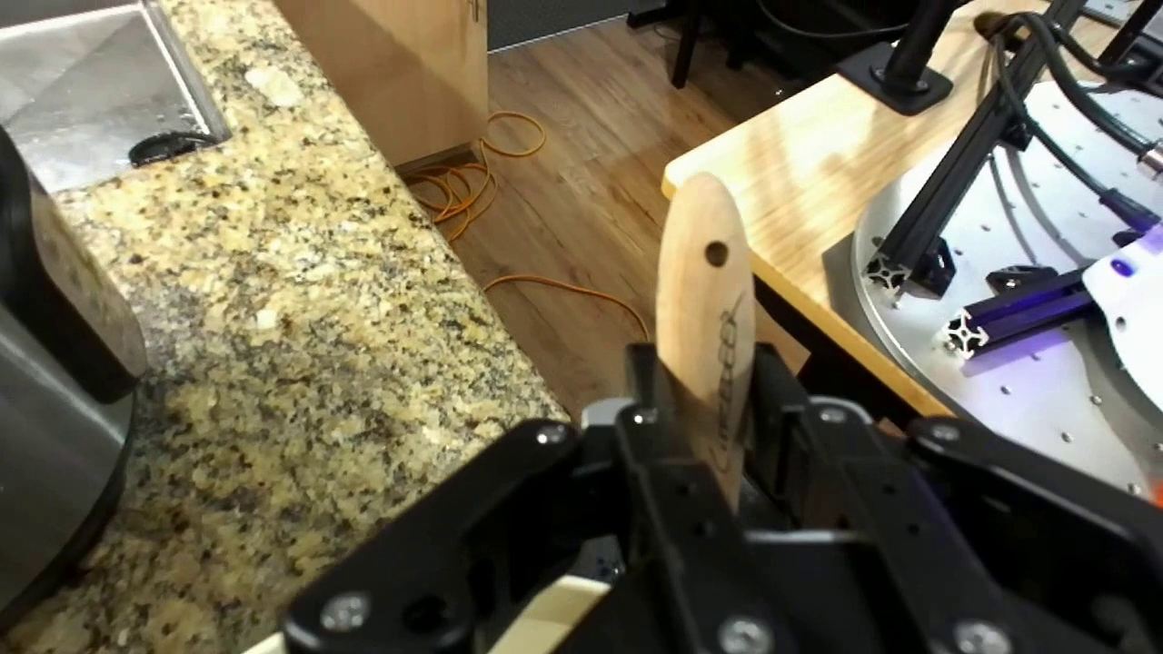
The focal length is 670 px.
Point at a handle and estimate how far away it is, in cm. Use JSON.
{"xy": [704, 310], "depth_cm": 14.6}
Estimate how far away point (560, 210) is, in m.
1.722
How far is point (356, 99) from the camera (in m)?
1.430
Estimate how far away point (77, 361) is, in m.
0.287
